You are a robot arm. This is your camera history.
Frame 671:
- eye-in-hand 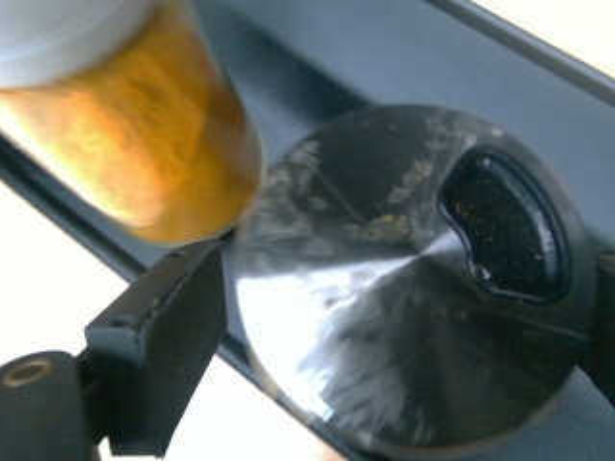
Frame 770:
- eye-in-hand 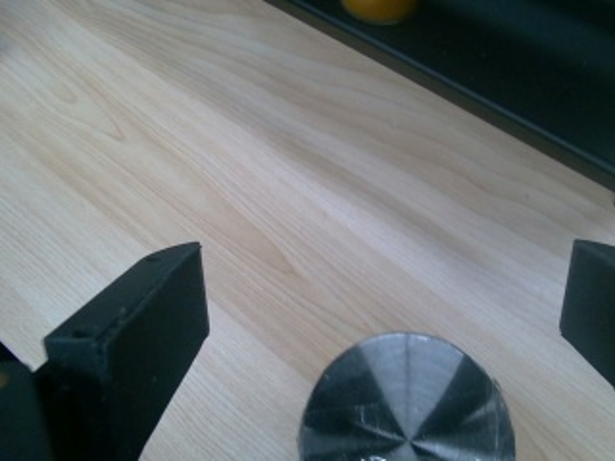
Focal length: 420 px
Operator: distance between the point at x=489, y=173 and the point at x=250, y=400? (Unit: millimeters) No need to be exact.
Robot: 196 millimetres.
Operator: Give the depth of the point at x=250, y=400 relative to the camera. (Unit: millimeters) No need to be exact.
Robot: 220 millimetres.
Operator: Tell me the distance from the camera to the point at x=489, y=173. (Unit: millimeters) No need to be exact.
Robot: 259 millimetres.
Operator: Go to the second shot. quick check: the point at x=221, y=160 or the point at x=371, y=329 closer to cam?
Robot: The point at x=371, y=329.
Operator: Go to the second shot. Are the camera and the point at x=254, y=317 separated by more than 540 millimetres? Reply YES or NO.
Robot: NO.
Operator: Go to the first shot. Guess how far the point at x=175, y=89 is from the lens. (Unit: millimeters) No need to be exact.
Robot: 136 millimetres.
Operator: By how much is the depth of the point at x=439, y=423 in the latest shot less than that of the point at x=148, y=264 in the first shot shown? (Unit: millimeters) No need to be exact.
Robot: 113 millimetres.
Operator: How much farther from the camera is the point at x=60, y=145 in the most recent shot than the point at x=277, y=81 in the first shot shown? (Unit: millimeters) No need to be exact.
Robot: 53 millimetres.
